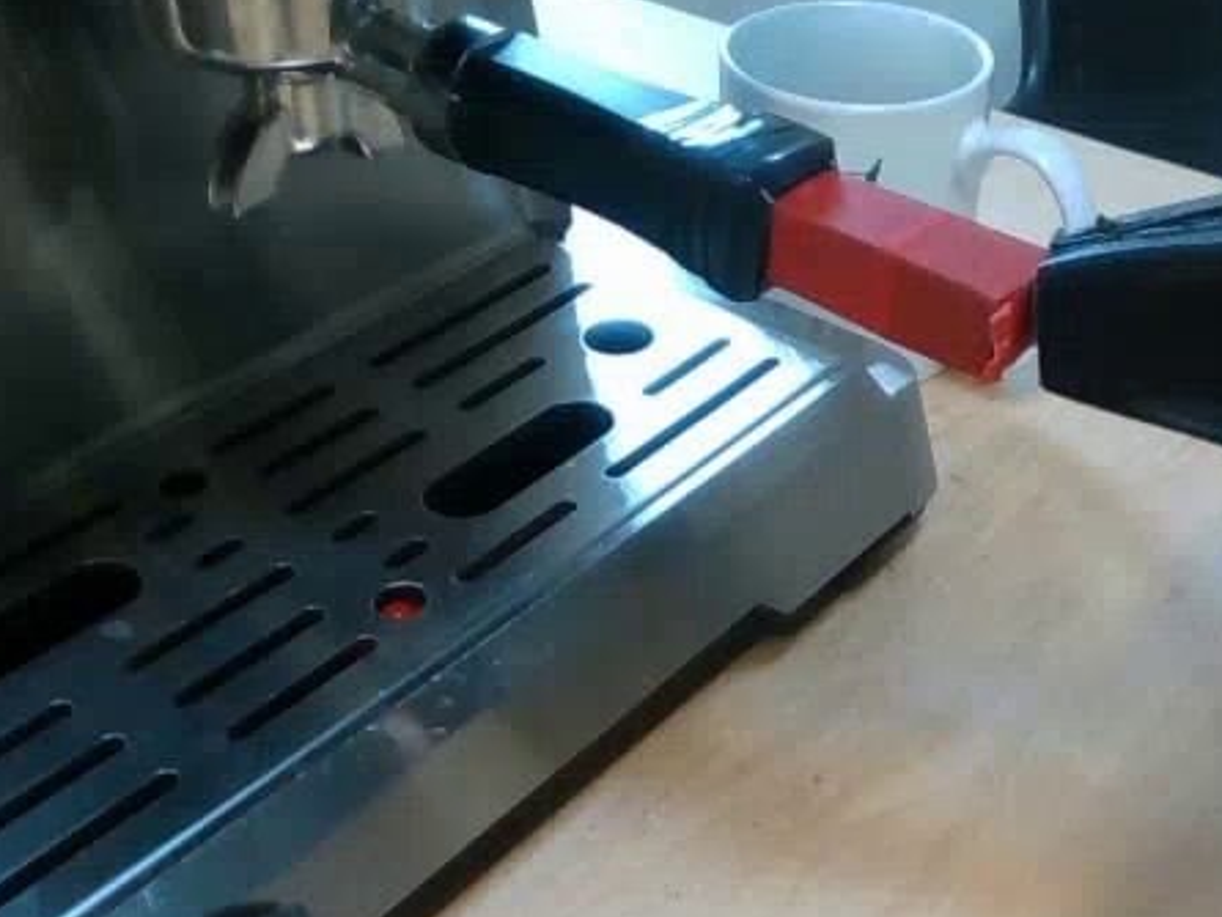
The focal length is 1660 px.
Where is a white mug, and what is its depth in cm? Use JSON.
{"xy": [888, 78], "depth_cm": 52.3}
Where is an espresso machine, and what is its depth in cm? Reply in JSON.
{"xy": [325, 490], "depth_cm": 38.3}
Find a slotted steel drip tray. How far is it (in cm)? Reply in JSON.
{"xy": [300, 632], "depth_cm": 34.9}
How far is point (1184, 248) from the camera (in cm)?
24.1
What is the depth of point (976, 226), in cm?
27.0
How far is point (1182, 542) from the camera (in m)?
0.47
